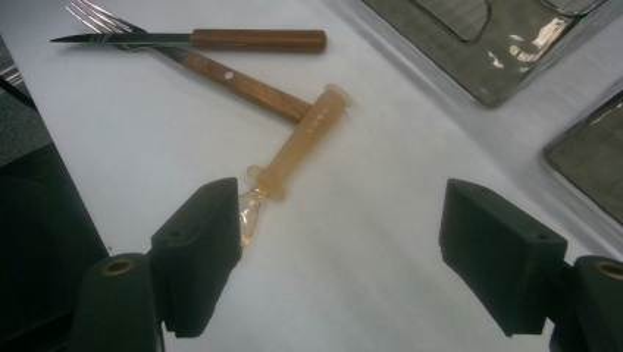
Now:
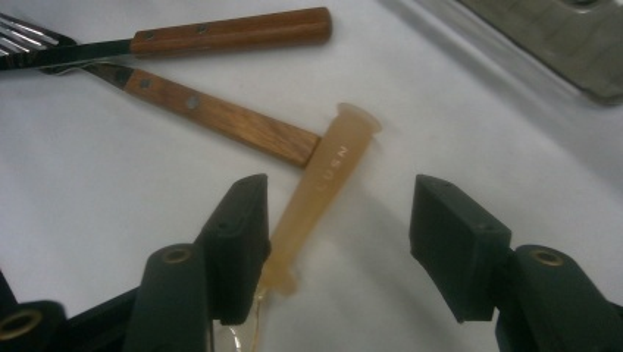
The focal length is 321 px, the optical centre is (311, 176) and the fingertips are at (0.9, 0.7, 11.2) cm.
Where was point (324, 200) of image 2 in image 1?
[310, 140]
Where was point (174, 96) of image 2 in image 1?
[216, 70]
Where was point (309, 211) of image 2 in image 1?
[299, 146]
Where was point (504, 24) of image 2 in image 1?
[433, 54]
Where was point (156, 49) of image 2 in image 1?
[208, 40]
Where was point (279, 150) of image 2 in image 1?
[285, 109]
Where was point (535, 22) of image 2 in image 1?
[450, 56]
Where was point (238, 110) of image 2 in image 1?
[260, 84]
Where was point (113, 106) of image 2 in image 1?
[169, 75]
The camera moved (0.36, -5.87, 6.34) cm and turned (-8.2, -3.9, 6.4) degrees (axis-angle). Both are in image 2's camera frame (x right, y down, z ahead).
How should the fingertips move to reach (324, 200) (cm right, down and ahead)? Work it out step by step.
In image 1: (310, 140)
Lens distortion: small
Without the rotation = (310, 140) rotated by (8.2, 3.9, -6.4) degrees = (325, 91)
Disparity in y = 91 − 200 = -109 px
Pixels from centre = 91 − 176 = -85 px
Depth = (focal length × move down − pixels from centre × move ahead) / disparity = (321 × (-5.87) − (-85) × 6.34) / (-109) = (-1884.27 − (-538.9)) / (-109) = -1345.37 / (-109) = 12.3 cm
Right of the camera = (x − centre x) × depth / focal length = (324 − 311) × 12.3 / 321 = 0.5 cm
Down from the camera = (y − centre y) × depth / focal length = (200 − 176) × 12.3 / 321 = 0.9 cm
Offset = (right, down, depth) − fingertips = (0.5, 0.9, 12.3) − (0.9, 0.7, 11.2) = (-0.4, 0.2, 1.1) cm
If I closed now, would that point be between the fingertips? maybe
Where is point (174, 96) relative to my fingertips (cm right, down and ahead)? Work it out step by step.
In image 1: (216, 70)
Lens distortion: small
Without the rotation = (216, 70) rotated by (8.2, 3.9, -6.4) degrees = (220, 30)
Disparity in y = 30 − 96 = -66 px
Pixels from centre = 30 − 176 = -146 px
Depth = (focal length × move down − pixels from centre × move ahead) / disparity = (321 × (-5.87) − (-146) × 6.34) / (-66) = (-1884.27 − (-925.64)) / (-66) = -958.63 / (-66) = 14.5 cm
Right of the camera = (x − centre x) × depth / focal length = (174 − 311) × 14.5 / 321 = -6.2 cm
Down from the camera = (y − centre y) × depth / focal length = (96 − 176) × 14.5 / 321 = -3.6 cm
Offset = (right, down, depth) − fingertips = (-6.2, -3.6, 14.5) − (0.9, 0.7, 11.2) = (-7.1, -4.3, 3.3) cm
If I closed now, would that point be between the fingertips? no
